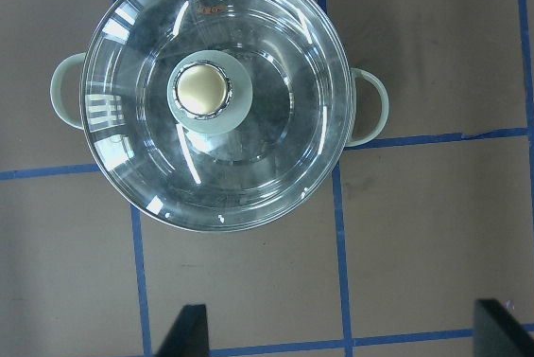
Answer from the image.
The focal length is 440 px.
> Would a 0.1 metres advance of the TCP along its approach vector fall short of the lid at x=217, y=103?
Yes
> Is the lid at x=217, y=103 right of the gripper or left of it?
For alignment with the lid at x=217, y=103, the direction of travel is left.
